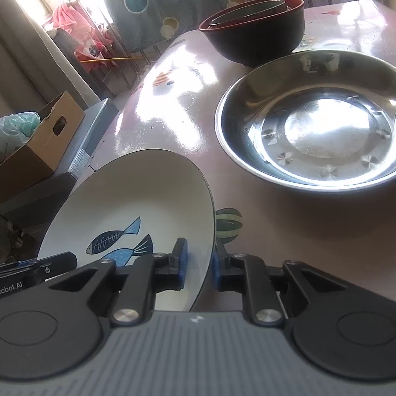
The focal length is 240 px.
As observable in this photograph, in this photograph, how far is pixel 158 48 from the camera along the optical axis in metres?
1.854

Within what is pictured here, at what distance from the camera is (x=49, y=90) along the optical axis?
3.218ft

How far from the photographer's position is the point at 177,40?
0.572 m

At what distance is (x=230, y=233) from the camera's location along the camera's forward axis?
179 mm

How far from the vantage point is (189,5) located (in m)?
1.408

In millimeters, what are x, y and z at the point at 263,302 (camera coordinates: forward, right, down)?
(63, 18, 30)

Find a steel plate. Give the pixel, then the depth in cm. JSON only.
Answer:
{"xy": [323, 119], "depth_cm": 19.8}

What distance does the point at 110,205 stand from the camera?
0.211 m

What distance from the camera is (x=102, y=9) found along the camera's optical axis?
1.551m

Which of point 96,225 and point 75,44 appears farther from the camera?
point 75,44

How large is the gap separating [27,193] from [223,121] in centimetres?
70.6

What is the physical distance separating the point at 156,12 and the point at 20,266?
2042 mm

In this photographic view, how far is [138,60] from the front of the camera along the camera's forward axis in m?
1.971

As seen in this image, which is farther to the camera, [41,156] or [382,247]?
[41,156]

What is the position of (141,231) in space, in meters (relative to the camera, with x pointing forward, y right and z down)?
(0.188, -0.044, 0.027)

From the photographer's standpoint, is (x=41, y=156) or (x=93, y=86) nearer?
(x=41, y=156)

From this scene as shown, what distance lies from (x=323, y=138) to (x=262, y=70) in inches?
4.14
